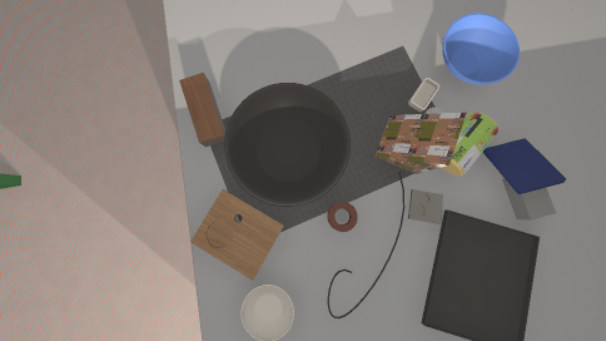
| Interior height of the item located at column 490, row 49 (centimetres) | 6.9 cm |
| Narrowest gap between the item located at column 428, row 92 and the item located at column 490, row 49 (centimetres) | 3.3 cm |
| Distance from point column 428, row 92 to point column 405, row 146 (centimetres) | 16.0 cm |
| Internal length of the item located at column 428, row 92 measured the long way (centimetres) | 6.1 cm |
